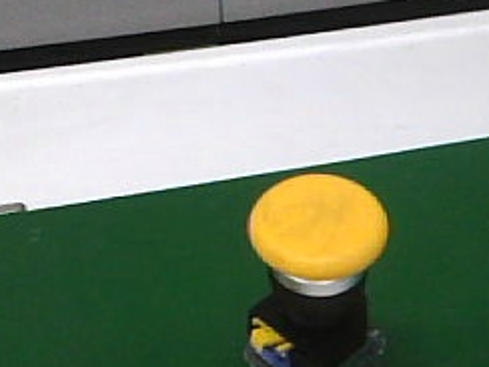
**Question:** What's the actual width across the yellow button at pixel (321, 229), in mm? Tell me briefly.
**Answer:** The breadth of the yellow button at pixel (321, 229) is about 37 mm.

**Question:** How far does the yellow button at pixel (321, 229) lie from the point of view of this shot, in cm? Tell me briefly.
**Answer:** The distance from the camera to the yellow button at pixel (321, 229) is 26 cm.

